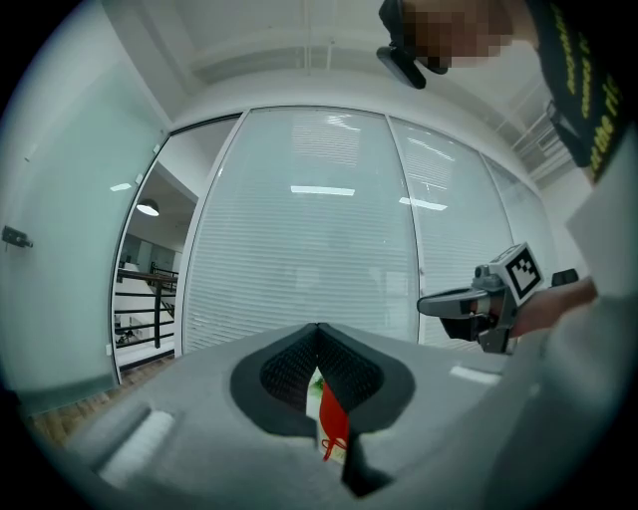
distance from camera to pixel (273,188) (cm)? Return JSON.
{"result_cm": 67.6}

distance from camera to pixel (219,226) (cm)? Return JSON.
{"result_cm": 62.7}

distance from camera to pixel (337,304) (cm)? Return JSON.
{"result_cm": 56.9}

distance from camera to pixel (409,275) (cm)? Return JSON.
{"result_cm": 60.1}

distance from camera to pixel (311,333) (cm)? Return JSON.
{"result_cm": 8.6}

